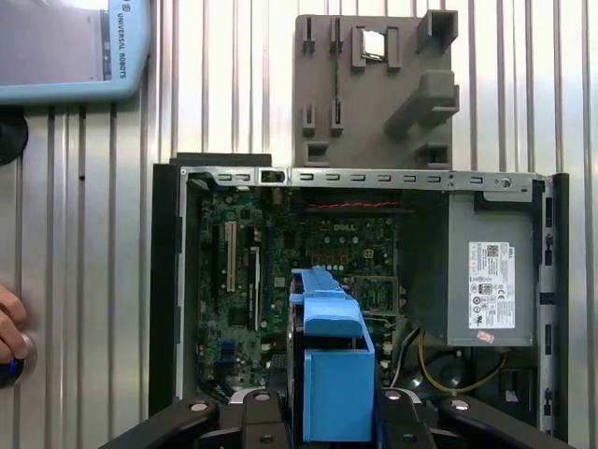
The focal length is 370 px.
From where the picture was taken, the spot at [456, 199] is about 0.332 m away.
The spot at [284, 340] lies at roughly 0.457 m from the camera.
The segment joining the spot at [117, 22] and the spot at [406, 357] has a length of 0.553 m.
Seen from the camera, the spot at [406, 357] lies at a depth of 0.477 m.
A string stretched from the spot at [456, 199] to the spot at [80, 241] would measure 0.450 m.
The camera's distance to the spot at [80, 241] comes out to 0.478 m.
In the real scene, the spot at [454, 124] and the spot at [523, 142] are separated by 0.099 m, point to point.
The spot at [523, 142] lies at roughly 0.500 m from the camera.
